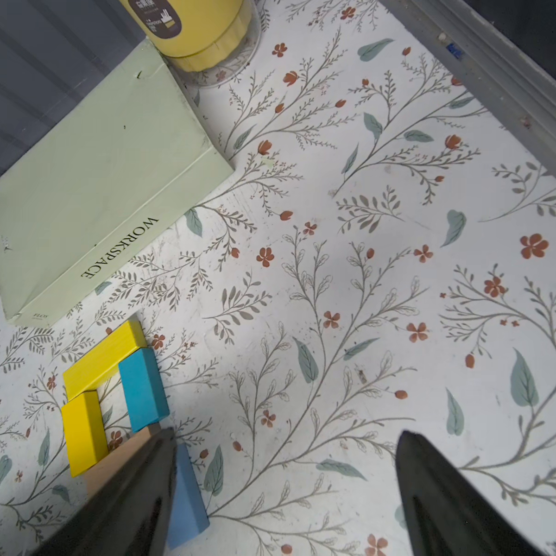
Query: When packing a bag, which of the pale green book at column 125, row 163 or the yellow bar at column 95, row 367 is the bulkier item to fit in?
Options: the pale green book | the yellow bar
Result: the pale green book
Query: Pushing the yellow bar at column 95, row 367 from its right side in the image, would it travel toward the edge or the middle of the photo?
Options: the middle | the edge
Result: the edge
Query: If I add a logo on one half, which half makes it overlap the yellow bar at column 95, row 367, left or right?
Options: right | left
Result: left
Query: If each had a box made to fit it snugly and you swapped their boxes, which would rattle around loosely, the pale green book at column 125, row 163 or the yellow bar at column 95, row 367?
Options: the yellow bar | the pale green book
Result: the yellow bar
